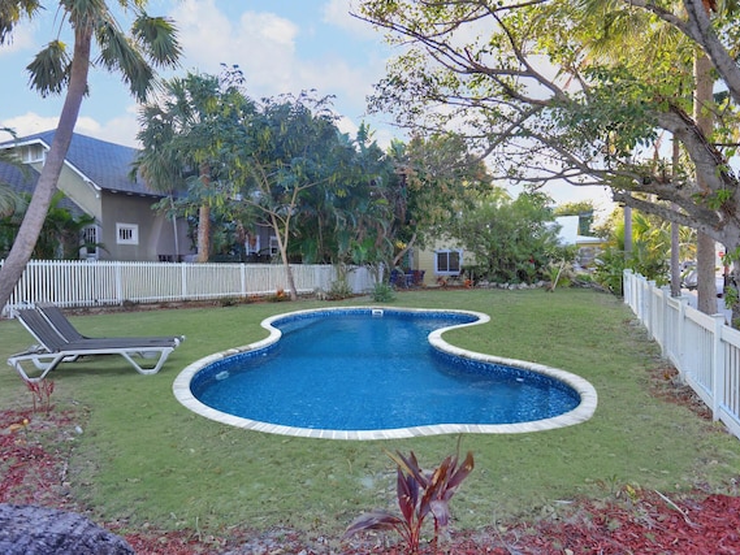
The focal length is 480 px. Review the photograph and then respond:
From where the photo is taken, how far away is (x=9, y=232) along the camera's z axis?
49.8ft

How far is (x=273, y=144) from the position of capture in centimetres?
1653

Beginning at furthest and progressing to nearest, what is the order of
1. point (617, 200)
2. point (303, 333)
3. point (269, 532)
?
point (303, 333) → point (617, 200) → point (269, 532)

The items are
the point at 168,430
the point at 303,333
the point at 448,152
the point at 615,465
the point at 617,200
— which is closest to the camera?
the point at 615,465

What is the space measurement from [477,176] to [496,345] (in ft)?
10.5

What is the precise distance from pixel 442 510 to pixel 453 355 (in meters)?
6.40

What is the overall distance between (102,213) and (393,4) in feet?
52.3

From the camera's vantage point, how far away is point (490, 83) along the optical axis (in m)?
8.30

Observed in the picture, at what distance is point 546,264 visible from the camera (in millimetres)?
23607

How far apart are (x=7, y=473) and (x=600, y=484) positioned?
4506 mm

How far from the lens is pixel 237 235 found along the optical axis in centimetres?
2216

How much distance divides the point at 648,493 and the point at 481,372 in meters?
4.65

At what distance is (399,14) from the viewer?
7.55 m

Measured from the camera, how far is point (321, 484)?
3542mm

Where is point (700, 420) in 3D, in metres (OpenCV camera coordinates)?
(3.37, 1.46, 4.78)

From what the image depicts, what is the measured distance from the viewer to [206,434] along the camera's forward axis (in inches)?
182

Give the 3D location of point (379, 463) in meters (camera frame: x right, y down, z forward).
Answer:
(0.08, 1.51, 3.88)

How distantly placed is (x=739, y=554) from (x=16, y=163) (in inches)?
531

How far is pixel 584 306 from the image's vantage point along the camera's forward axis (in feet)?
48.4

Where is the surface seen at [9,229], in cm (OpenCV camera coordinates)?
(-1113, -149, 1517)

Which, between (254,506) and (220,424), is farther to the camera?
(220,424)

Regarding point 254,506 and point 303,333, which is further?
point 303,333

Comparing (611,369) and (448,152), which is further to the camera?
(448,152)
